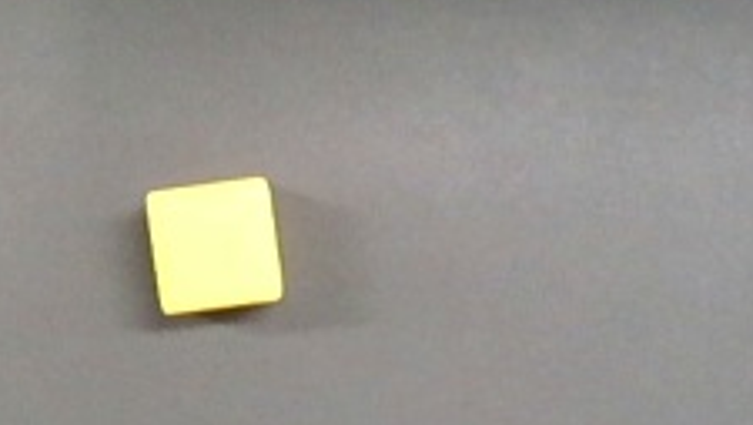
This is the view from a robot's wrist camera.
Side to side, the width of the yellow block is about 5.2 cm.
